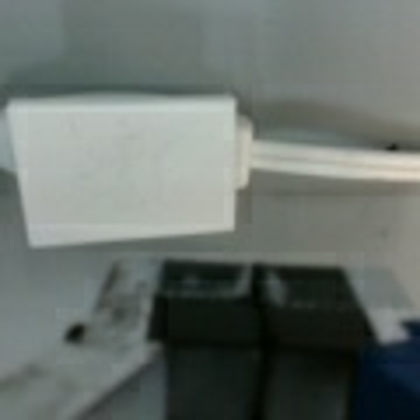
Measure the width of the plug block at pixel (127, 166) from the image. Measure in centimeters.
3.0 cm
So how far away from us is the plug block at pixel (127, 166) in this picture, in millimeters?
108 mm
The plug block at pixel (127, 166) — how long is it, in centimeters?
4.9 cm
